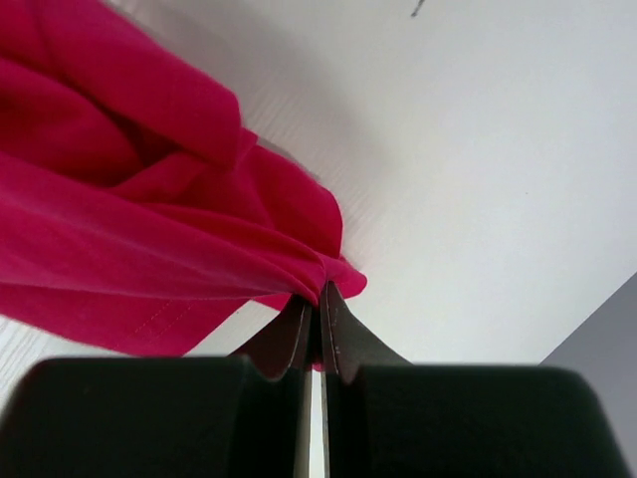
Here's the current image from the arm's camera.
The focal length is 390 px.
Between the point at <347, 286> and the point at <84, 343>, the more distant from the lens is the point at <347, 286>.
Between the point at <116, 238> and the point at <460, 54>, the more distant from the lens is the point at <460, 54>.
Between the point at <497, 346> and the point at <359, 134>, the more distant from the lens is the point at <497, 346>.
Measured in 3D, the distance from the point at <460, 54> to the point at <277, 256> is 4.8in.
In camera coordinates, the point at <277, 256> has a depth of 6.6in.
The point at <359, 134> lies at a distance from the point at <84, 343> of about 6.1in.
